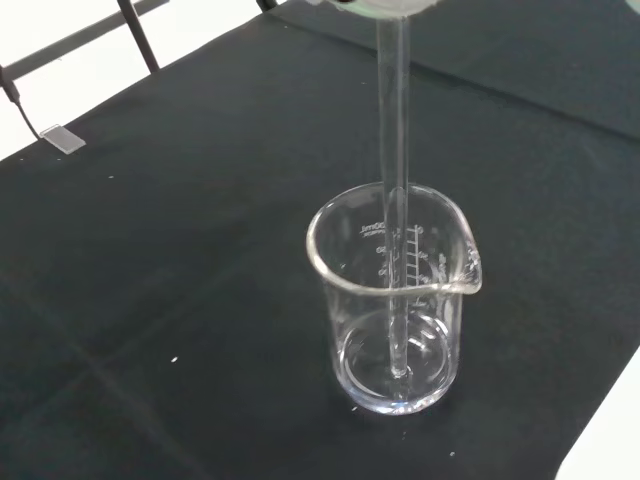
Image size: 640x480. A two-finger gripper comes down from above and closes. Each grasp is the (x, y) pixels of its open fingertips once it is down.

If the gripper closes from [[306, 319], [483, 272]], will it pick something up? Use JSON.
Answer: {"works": true}

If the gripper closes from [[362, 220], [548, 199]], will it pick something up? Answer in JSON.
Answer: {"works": false, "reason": "finger_hits_object"}

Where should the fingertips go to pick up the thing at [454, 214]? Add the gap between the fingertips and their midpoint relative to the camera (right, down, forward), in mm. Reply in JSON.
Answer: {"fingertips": [[299, 309], [491, 301]], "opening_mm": 90, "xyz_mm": [33, 31, 289]}

